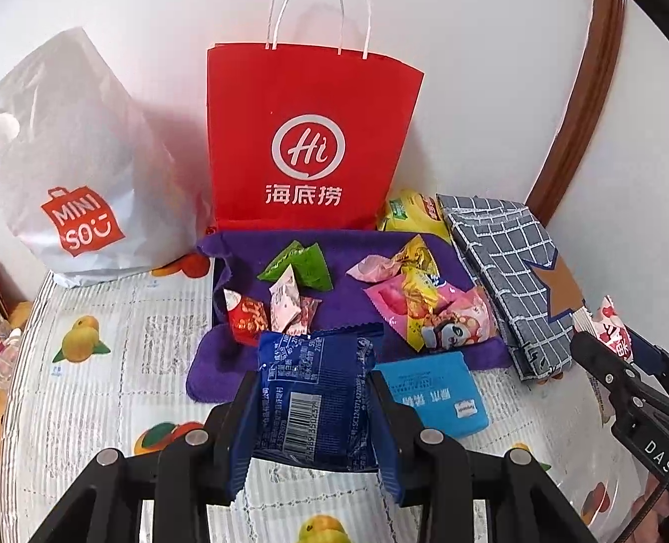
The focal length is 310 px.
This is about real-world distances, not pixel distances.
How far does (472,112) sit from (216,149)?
17.15 inches

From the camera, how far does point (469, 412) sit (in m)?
0.241

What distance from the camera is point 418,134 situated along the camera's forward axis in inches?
18.80

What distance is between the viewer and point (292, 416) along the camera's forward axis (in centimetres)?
9.8

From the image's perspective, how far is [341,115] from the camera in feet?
1.014

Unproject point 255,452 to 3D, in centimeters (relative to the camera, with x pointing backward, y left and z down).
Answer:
(-9.6, 2.8, 6.6)

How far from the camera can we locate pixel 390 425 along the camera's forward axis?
0.251 ft

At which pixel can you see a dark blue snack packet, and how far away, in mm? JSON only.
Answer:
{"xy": [315, 394], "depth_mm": 101}

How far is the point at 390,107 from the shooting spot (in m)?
0.309

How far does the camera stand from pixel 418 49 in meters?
0.367

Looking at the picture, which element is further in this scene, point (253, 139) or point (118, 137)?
point (253, 139)

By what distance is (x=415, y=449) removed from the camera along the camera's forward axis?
0.223 ft

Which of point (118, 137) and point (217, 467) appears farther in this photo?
point (118, 137)

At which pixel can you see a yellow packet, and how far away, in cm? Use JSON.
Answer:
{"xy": [410, 212], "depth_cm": 47.9}

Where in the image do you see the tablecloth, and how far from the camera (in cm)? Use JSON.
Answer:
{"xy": [83, 404], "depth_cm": 21.6}

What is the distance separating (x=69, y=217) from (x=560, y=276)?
2.506 ft

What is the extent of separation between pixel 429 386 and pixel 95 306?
0.397m

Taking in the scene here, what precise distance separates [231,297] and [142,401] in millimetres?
145

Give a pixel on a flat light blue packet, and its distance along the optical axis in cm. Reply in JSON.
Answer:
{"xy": [435, 397], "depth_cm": 24.5}

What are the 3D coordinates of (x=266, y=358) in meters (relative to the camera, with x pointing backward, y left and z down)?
(-0.110, 0.025, 0.032)

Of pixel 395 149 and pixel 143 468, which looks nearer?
pixel 143 468

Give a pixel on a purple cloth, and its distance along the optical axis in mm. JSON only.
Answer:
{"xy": [353, 299], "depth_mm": 382}
